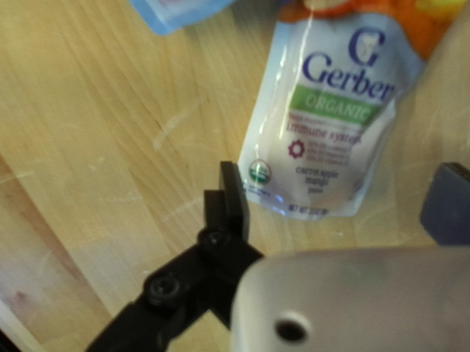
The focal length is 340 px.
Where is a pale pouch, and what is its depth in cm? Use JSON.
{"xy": [320, 130], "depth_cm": 15.8}
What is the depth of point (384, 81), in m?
0.152
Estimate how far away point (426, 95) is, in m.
0.180
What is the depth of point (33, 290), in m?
0.216
